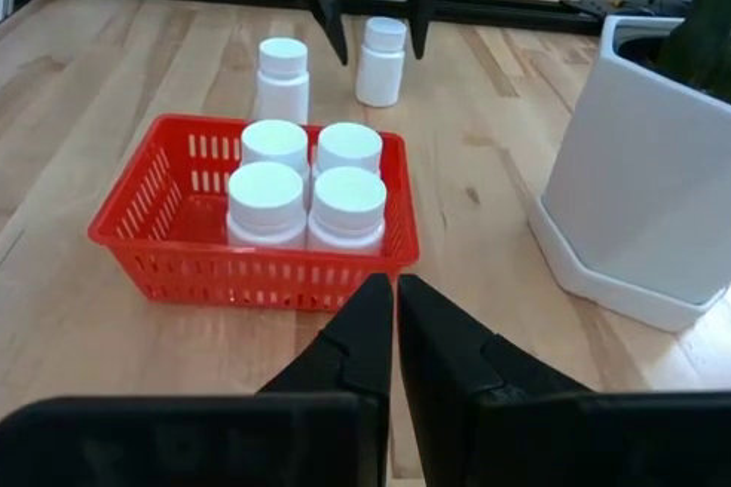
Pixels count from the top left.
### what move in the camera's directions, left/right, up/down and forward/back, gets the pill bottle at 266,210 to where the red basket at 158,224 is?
left 7.4cm, down 0.8cm, forward 5.7cm

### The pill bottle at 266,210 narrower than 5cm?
yep

